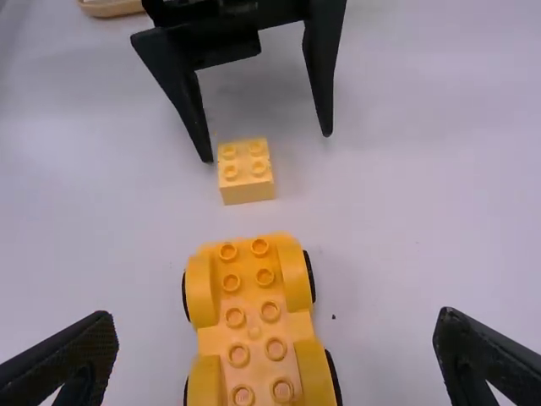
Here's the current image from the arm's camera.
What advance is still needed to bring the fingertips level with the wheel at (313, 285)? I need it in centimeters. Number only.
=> 5.9
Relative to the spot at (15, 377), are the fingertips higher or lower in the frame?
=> higher
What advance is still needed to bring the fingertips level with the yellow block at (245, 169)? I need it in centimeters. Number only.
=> 11.7
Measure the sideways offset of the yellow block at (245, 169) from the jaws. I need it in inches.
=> left: 0.7
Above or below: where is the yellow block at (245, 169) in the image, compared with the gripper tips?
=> above
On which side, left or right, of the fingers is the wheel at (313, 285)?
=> right
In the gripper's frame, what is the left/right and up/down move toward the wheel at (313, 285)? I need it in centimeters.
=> right: 1.9, down: 3.2
